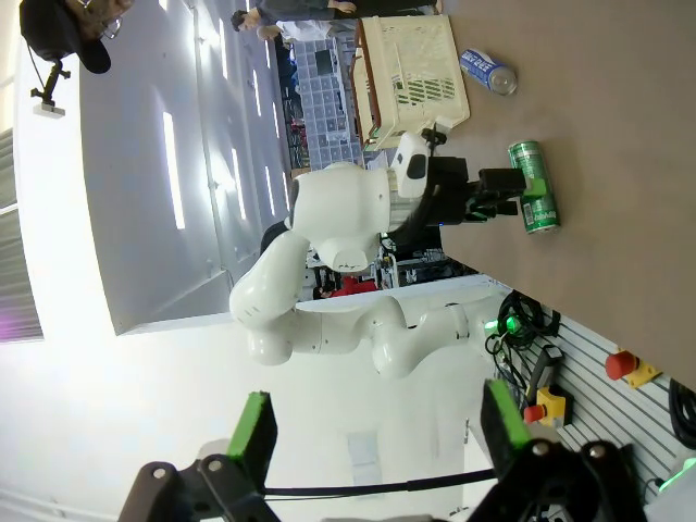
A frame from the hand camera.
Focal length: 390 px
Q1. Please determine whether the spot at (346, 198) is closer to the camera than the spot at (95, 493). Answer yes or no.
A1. yes

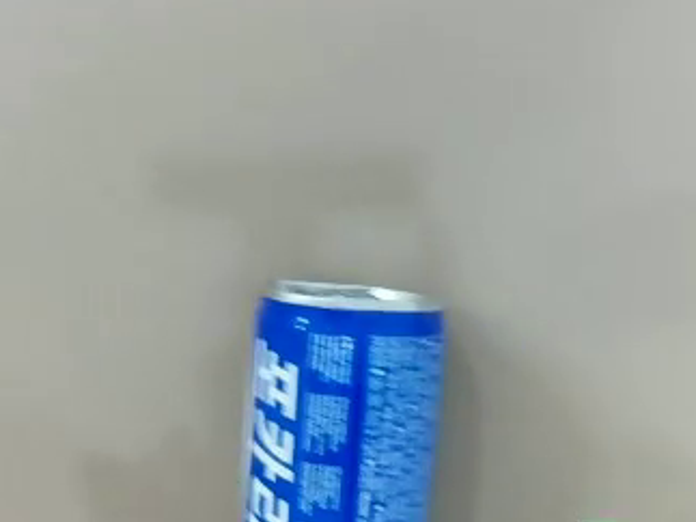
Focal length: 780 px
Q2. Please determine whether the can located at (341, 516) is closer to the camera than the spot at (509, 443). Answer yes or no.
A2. yes

